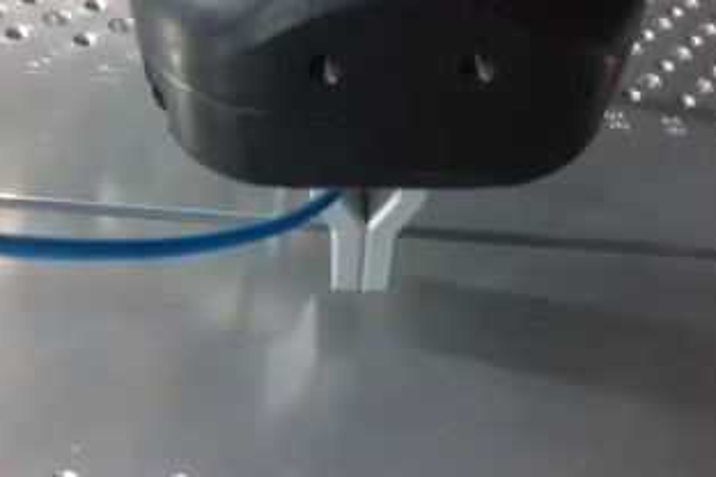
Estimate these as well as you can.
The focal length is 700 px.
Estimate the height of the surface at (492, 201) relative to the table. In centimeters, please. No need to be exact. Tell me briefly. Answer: Measured up from the table, the surface at (492, 201) is at 0 cm.
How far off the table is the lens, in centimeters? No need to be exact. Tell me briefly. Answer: The camera is 13 cm above the table.
